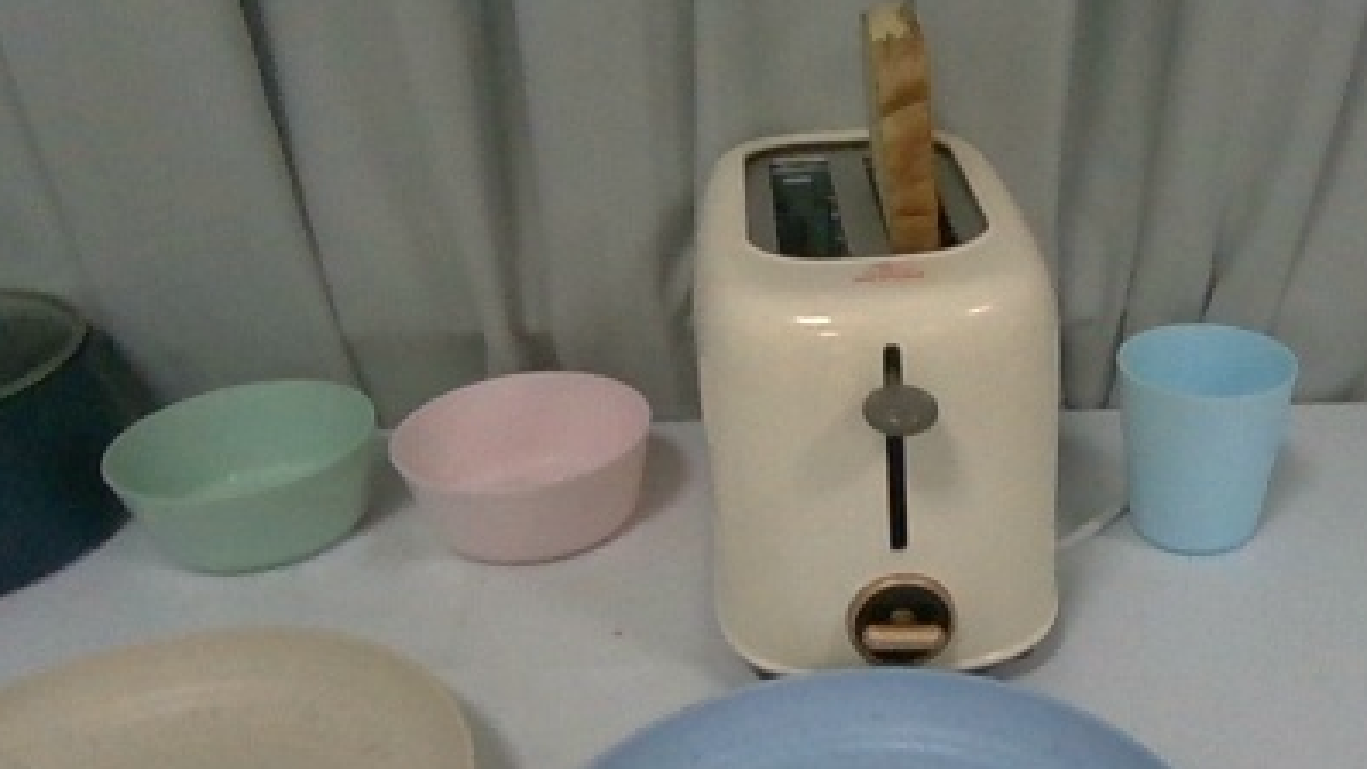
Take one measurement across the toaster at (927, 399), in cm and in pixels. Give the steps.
Actual size ≈ 12.5 cm
Edges: (703, 403), (1057, 397)
Size in pixels = √((1057 − 703)² + (403 − 397)²) = 354 px
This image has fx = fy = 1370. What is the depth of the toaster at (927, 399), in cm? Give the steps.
Distance = focal length × actual size ÷ size in pixels = 1370 × 12.5 ÷ 354 = 48.4 cm
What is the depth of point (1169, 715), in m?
0.520
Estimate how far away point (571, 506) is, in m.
0.609
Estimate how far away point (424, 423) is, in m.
0.651
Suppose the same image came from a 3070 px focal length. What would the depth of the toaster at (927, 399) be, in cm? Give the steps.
Distance = focal length × actual size ÷ size in pixels = 3070 × 12.5 ÷ 354 = 108.4 cm
